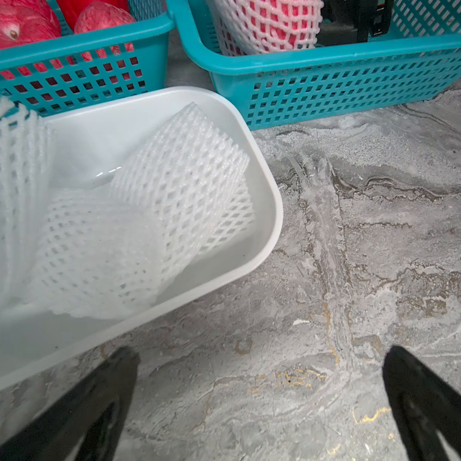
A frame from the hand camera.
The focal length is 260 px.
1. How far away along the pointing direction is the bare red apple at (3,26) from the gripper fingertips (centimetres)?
21.1 centimetres
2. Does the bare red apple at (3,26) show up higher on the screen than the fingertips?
yes
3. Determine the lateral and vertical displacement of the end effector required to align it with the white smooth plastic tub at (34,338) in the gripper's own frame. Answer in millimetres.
169 millimetres left and 72 millimetres down
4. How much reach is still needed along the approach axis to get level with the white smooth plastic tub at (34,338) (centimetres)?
6.9 centimetres
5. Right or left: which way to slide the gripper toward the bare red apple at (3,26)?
left
